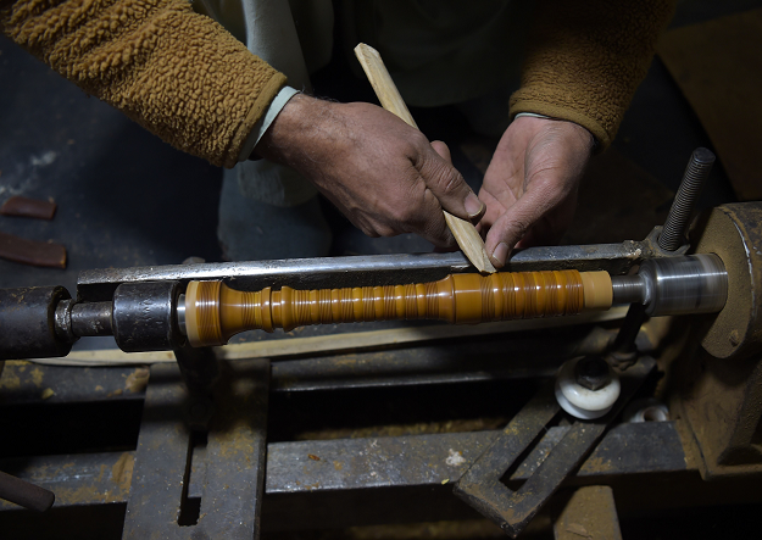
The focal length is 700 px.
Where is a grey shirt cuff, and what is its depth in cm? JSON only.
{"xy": [266, 121], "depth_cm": 46.6}
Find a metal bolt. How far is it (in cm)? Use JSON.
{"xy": [685, 199], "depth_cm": 42.0}
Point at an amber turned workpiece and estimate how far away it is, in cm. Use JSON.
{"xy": [390, 304], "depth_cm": 40.4}
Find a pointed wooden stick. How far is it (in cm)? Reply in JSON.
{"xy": [401, 111], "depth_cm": 48.5}
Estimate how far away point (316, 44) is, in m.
0.602
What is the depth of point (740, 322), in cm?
40.4
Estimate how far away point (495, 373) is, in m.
0.528
